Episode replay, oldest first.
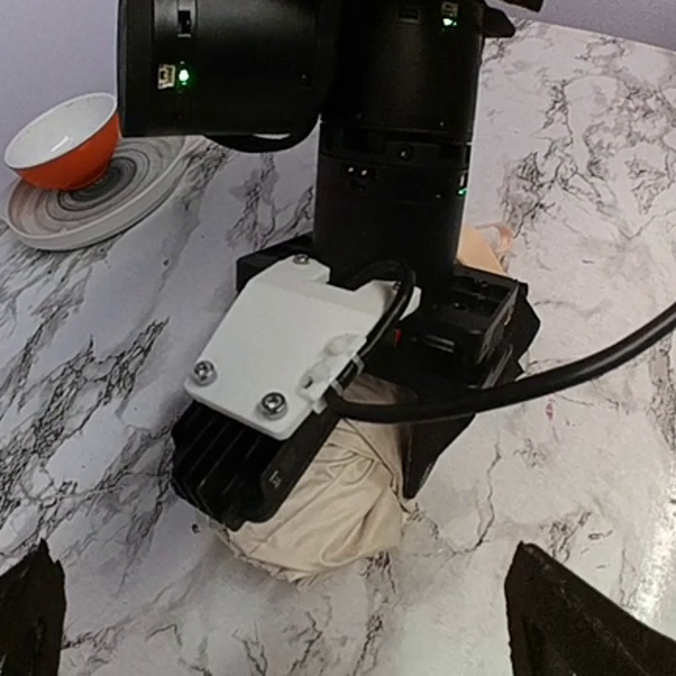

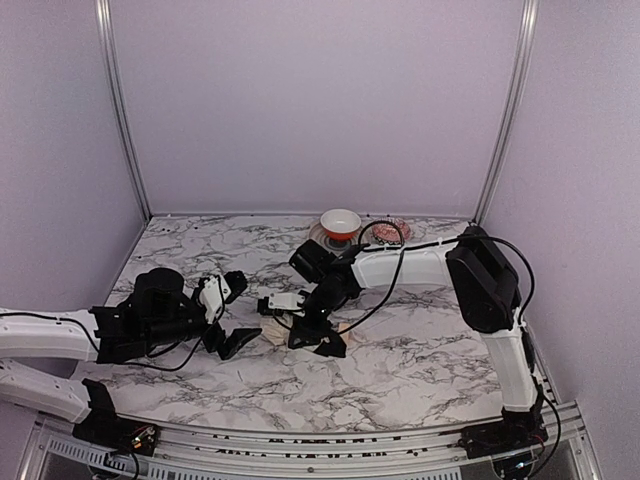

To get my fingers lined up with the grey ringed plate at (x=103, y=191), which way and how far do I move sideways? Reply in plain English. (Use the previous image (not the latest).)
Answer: Measured left/right from the fingertips, the grey ringed plate at (x=103, y=191) sits 15.9 cm to the left.
